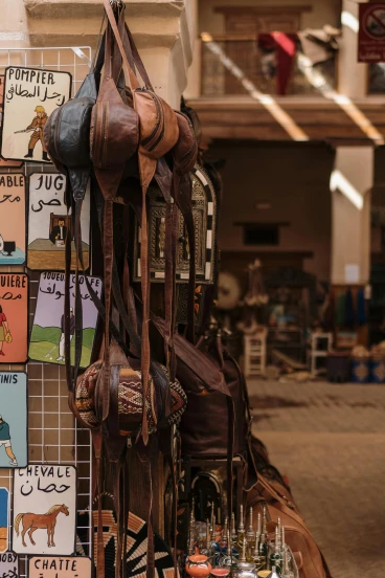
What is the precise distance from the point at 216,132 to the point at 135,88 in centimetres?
1242

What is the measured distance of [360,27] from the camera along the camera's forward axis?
9574mm

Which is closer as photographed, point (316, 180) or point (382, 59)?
point (382, 59)

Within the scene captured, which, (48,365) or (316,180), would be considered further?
(316,180)

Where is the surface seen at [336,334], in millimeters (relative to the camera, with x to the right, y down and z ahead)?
(2681, 852, 14645)

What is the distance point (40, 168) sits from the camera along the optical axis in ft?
10.3

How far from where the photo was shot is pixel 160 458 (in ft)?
10.6

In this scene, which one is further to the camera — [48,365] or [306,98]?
[306,98]

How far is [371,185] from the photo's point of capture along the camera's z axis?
15.1m

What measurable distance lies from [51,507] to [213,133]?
12.5 meters

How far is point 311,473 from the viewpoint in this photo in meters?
7.10

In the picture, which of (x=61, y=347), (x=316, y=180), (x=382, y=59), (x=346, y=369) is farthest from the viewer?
(x=316, y=180)

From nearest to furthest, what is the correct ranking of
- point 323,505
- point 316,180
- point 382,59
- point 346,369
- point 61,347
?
point 61,347 < point 323,505 < point 382,59 < point 346,369 < point 316,180

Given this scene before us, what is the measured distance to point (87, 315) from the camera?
3.08 meters

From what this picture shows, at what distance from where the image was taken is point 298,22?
54.3 ft

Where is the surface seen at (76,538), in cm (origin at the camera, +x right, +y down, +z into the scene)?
(-47, 102, 316)

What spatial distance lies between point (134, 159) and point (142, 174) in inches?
3.8

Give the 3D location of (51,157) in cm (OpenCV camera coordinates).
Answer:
(-49, -46, 276)

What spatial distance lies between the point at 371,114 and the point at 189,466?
12.7 meters

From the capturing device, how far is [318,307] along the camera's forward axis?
51.5 feet

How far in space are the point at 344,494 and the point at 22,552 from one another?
3.89 meters

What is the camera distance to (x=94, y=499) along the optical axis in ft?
10.5

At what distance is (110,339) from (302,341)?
12.8 metres
